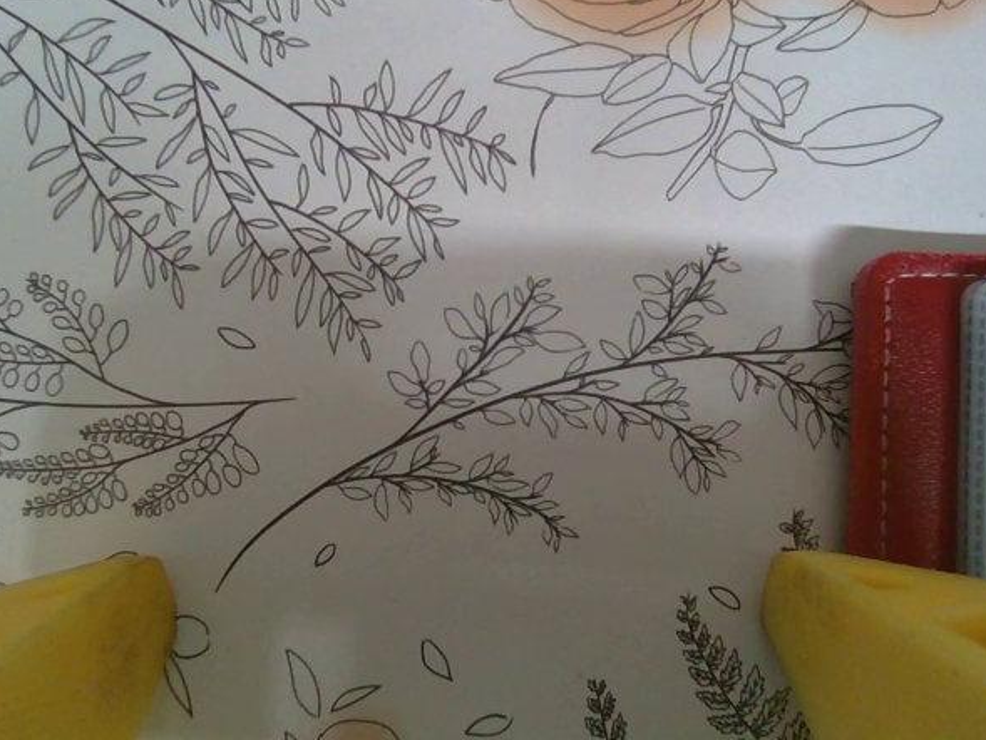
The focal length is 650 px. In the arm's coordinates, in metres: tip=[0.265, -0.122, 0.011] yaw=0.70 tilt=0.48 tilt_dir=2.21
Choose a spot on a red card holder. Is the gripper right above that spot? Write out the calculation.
Red card holder: pixel (906, 295)
Going straight down, the gripper lands at: (491, 576)
Error right in the picture ~ 0.057 m
Error up in the picture ~ 0.040 m
Picture right, in the arm's axes = (cos(yaw), sin(yaw)) = (cos(0.70), sin(0.70)) = (0.765, 0.644)
Picture up, in the arm's axes = (-sin(yaw), cos(yaw)) = (-0.644, 0.765)
Move = error right * picture right + error up * picture up = 0.057 * (0.765, 0.644) + 0.040 * (-0.644, 0.765) = (0.018, 0.067) m
New position = tip + move = (0.265, -0.122) + (0.018, 0.067) = (0.283, -0.055) m
Distance to move = sqrt(0.018**2 + 0.067**2) = 0.069 m
Lined up (within 0.02 m)? 0.069 >= 0.02, so no
